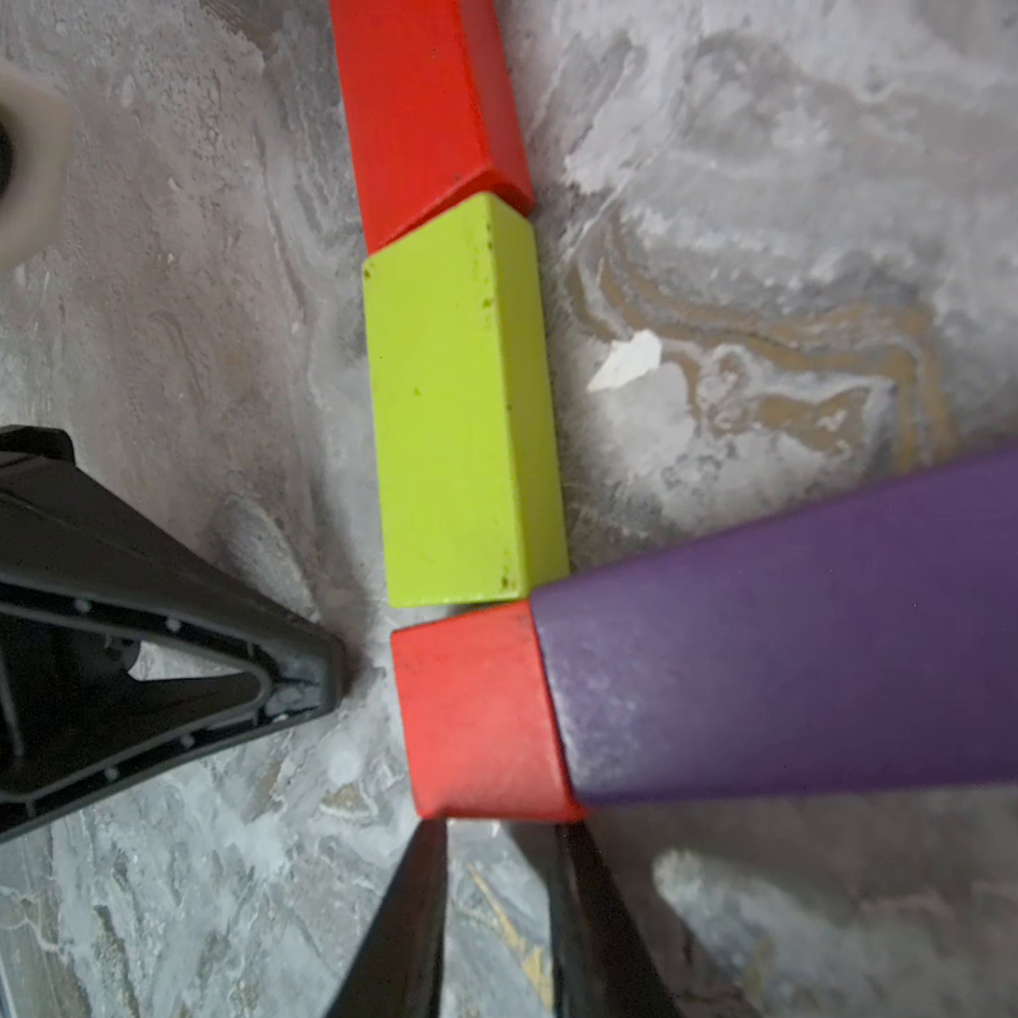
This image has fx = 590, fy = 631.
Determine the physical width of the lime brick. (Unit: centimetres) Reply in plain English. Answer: The estimated width of the lime brick is 3.2 cm.
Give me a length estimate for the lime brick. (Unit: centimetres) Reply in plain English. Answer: The overall length of the lime brick works out to 5.9 cm.
